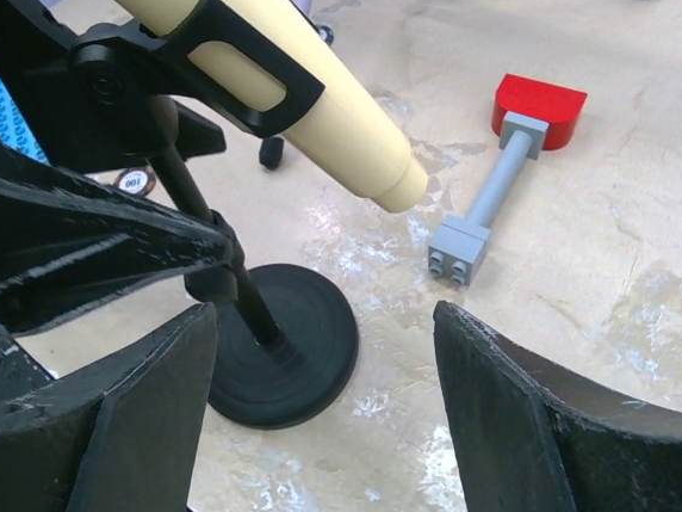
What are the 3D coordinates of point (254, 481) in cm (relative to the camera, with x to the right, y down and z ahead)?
(-5.3, 13.7, 31.4)

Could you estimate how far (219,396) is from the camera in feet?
1.084

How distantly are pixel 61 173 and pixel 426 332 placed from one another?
253 millimetres

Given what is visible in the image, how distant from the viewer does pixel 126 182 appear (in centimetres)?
45.5

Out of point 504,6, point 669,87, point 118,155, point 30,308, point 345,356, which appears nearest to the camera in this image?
point 30,308

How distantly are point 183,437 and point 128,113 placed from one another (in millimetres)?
110

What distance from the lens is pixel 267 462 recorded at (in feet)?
1.044

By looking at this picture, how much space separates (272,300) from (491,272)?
15.3cm

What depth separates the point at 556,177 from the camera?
0.395 m

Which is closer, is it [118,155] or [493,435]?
[493,435]

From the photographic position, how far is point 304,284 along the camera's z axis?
359 millimetres

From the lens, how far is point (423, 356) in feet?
1.111

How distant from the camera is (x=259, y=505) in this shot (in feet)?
1.006

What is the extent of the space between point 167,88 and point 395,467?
0.245 metres

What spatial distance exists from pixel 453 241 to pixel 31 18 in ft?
0.844

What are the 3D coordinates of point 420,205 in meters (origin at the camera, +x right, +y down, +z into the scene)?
(0.060, -0.038, 0.399)

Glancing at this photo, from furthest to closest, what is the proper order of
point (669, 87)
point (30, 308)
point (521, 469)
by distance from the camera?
1. point (669, 87)
2. point (30, 308)
3. point (521, 469)

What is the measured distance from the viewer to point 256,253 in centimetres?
39.8

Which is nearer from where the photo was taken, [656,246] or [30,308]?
[30,308]

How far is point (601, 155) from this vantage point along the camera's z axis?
1.308ft

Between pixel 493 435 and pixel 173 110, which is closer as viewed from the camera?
pixel 493 435

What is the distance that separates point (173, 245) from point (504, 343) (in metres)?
0.112

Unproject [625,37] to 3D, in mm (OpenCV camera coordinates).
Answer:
(252, -193, 460)
